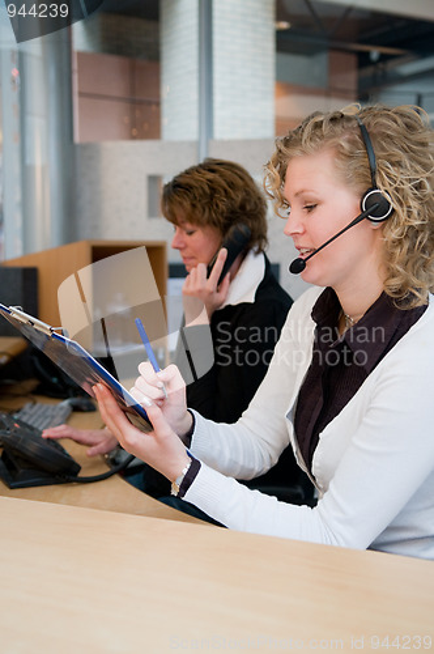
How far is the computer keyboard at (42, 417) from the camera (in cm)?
160.3
